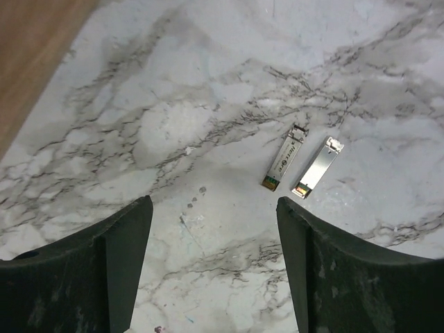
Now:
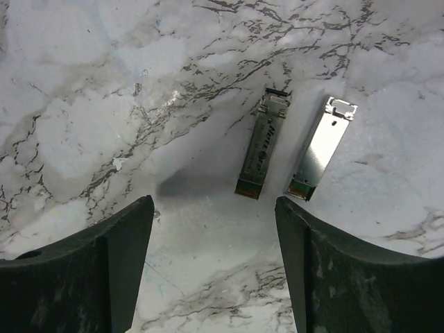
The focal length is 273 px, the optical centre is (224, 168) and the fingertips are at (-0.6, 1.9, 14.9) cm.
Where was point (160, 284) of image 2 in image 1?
[189, 243]
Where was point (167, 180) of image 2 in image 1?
[218, 168]
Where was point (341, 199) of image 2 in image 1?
[326, 203]
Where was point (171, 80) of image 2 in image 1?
[238, 107]
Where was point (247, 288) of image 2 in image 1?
[251, 257]
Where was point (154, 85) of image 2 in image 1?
[227, 107]
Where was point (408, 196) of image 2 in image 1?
[367, 209]
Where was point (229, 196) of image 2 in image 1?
[256, 186]
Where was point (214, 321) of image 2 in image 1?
[220, 280]
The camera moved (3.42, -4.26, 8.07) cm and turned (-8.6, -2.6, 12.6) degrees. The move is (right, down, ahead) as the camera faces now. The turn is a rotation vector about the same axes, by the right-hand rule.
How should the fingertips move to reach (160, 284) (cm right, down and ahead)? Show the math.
Same point in image 1: (189, 243)
Lens distortion: small
Corrected for the turn = (189, 243) rotated by (8.6, 2.6, -12.6) degrees = (215, 205)
Disparity in y = 205 - 284 = -79 px
Pixels from centre = 205 - 168 = 37 px
Depth = (focal length · move down - pixels from centre · move ahead) / disparity = (273 · (-4.26) - 37 · 8.07) / (-79) = (-1162.98 - 298.59) / (-79) = -1461.57 / (-79) = 18.5 cm
Right of the camera ≈ -4.4 cm
Down from the camera ≈ 8.0 cm
From the fingertips = (right, down, depth) - fingertips = (-4.4, 8.0, 18.5) - (-0.6, 1.9, 14.9) = (-3.8, 6.1, 3.6) cm
If I closed now, would that point be between the fingertips? no
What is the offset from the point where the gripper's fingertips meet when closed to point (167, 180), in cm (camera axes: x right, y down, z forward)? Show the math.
Same point in image 1: (218, 168)
Lens distortion: small
Corrected for the turn = (218, 168) rotated by (8.6, 2.6, -12.6) degrees = (226, 127)
Disparity in x = 226 - 167 = 59 px
Pixels from centre = 226 - 224 = 2 px
Depth = (focal length · move right - pixels from centre · move ahead) / disparity = (273 · 3.42 - 2 · 8.07) / 59 = (933.66 - 16.14) / 59 = 917.52 / 59 = 15.6 cm
Right of the camera = (x - centre x) · depth / focal length = (167 - 224) · 15.6 / 273 = -3.3 cm
Down from the camera = (y - centre y) · depth / focal length = (180 - 168) · 15.6 / 273 = 0.7 cm
From the fingertips = (right, down, depth) - fingertips = (-3.3, 0.7, 15.6) - (-0.6, 1.9, 14.9) = (-2.7, -1.2, 0.7) cm
If I closed now, would that point be between the fingertips? maybe
